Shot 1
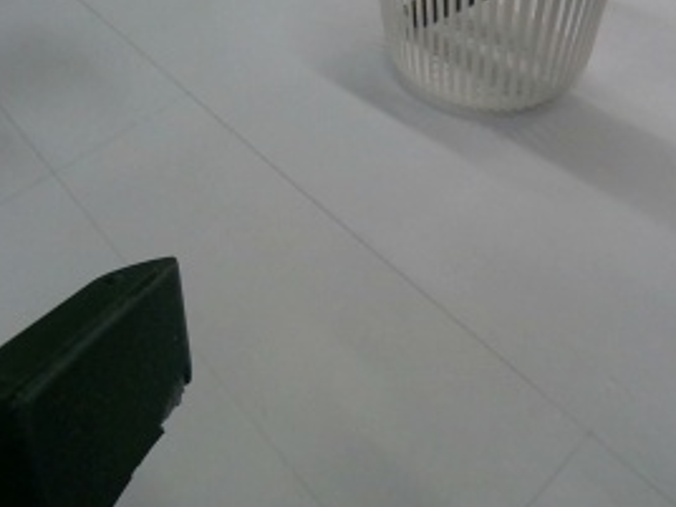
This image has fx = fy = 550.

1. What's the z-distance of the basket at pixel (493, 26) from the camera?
25.8 centimeters
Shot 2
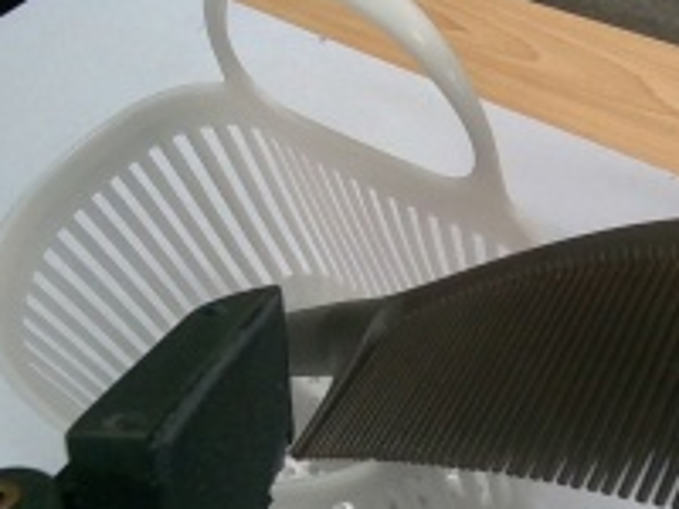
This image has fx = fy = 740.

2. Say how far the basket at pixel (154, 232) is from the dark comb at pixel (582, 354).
17.3 centimeters
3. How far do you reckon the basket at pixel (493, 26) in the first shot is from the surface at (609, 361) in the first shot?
16.5 centimeters
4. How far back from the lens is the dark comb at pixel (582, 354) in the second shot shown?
9.1 centimeters
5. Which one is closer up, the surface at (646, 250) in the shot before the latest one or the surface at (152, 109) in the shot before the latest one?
The surface at (646, 250) in the shot before the latest one
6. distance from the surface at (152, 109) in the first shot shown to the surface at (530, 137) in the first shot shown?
23.3 centimeters
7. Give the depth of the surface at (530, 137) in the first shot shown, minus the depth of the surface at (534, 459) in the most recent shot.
19.9 centimeters
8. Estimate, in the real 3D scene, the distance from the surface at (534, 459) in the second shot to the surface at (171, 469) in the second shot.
5.0 centimeters
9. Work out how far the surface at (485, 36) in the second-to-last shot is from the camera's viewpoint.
26.5 centimeters
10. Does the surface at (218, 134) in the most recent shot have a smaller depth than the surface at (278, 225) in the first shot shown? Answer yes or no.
Yes
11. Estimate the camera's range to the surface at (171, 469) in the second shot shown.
6.8 centimeters
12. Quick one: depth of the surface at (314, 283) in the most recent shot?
27.0 centimeters
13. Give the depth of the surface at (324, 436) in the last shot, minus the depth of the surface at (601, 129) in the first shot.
-15.0 centimeters
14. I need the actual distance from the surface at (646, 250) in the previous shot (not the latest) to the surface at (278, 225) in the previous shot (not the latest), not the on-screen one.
18.2 centimeters
